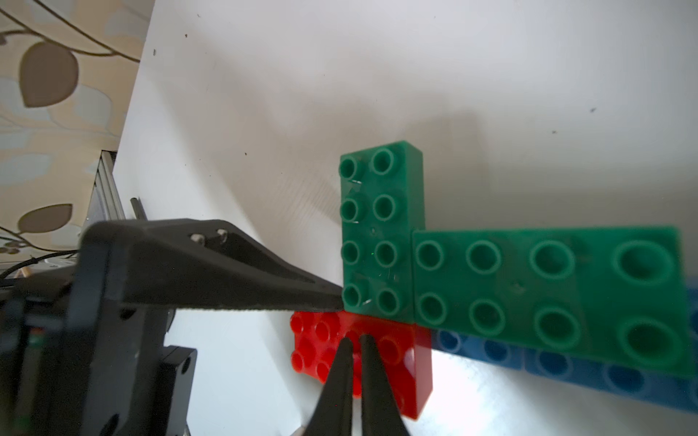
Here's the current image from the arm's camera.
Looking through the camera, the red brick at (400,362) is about 3.4 inches away.
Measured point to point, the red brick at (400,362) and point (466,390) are 1.8 inches apart.
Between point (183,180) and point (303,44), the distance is 7.4 inches.
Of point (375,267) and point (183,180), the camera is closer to point (375,267).
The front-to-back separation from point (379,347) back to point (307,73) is 2.9 inches.
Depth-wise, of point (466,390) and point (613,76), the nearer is point (613,76).
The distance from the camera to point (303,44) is 6.6 inches.
